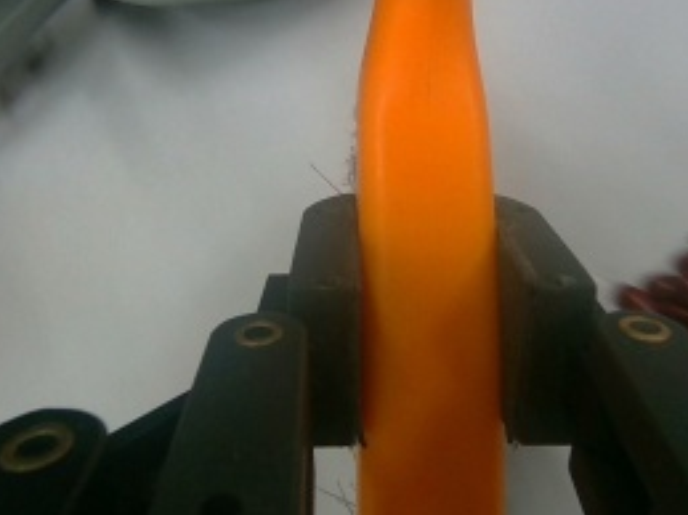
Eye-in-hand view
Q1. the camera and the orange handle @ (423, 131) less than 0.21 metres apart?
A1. yes

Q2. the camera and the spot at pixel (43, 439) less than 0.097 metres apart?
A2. yes

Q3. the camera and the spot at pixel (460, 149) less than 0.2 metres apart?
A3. yes

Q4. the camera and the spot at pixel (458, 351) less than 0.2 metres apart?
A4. yes

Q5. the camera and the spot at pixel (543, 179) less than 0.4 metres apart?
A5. yes

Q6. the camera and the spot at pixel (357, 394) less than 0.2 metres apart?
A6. yes

